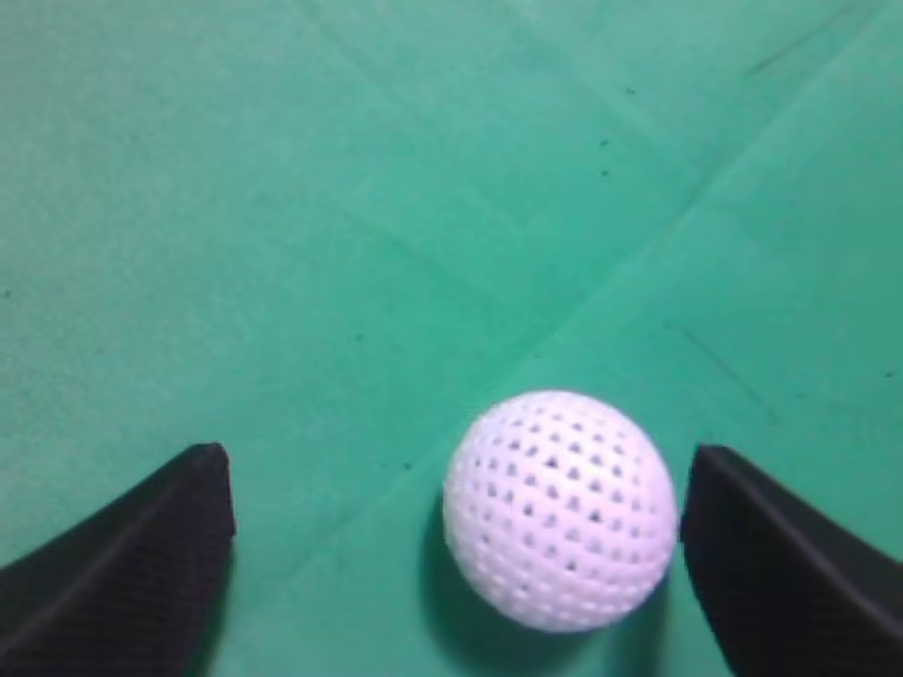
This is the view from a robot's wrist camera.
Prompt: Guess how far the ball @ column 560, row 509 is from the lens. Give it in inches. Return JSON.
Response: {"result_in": 4.2}

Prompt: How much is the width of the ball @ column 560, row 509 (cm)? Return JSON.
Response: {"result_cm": 3.9}

